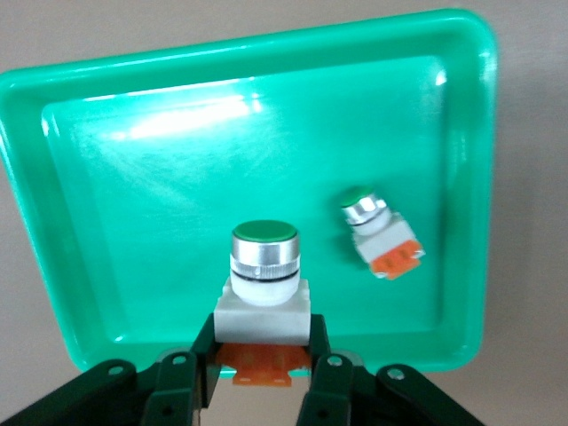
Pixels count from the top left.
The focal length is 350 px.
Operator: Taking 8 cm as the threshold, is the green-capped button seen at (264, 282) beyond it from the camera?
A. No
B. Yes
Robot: B. Yes
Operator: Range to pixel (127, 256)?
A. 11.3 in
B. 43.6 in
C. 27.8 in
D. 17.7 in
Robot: A. 11.3 in
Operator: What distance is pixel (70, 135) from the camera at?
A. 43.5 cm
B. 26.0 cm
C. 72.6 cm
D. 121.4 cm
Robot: B. 26.0 cm
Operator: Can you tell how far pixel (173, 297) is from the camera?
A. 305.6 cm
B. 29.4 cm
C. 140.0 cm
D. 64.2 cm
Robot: B. 29.4 cm
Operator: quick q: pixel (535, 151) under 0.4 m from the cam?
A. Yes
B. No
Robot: A. Yes
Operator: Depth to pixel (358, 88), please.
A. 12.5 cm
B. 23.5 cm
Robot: B. 23.5 cm
